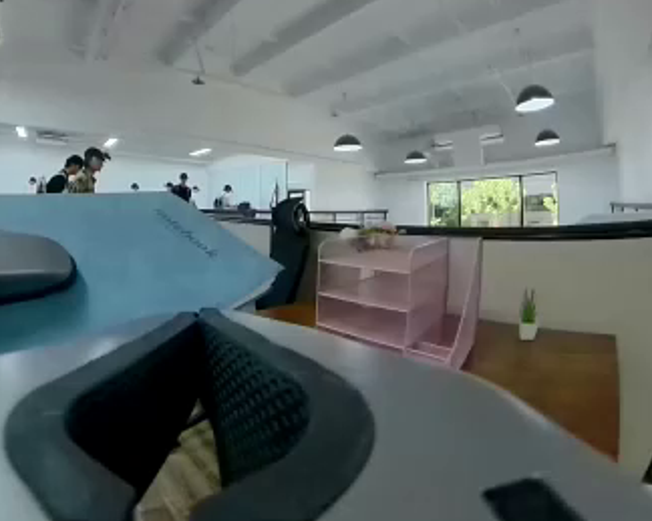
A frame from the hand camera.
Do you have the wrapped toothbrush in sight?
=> No.
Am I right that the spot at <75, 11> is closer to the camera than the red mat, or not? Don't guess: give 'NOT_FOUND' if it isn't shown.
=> NOT_FOUND
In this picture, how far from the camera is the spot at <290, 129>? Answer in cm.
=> 576
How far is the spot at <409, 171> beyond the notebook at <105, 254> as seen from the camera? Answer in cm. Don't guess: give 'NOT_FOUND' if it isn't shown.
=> 657
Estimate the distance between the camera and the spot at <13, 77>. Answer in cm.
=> 223
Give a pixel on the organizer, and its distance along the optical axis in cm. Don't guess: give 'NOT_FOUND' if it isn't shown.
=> <395, 292>, 74 cm
